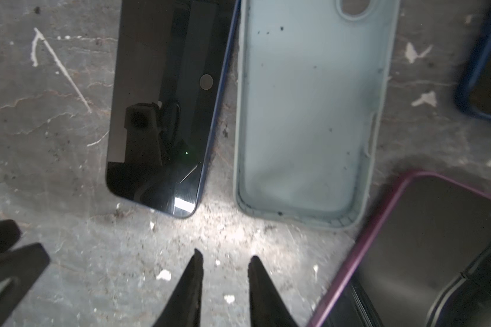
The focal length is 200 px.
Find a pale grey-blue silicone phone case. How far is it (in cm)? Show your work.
Position in the image: (316, 53)
Opposite edges: (238, 91), (383, 103)
Size in the image = √((383 − 238)² + (103 − 91)²) = 145 px
Actual size ≈ 8.1 cm
Depth = focal length × actual size / size in the image = 200 × 8.1 / 145 = 11.2 cm
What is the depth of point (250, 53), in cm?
11.8
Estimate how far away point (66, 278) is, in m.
0.171
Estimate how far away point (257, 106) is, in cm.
12.1
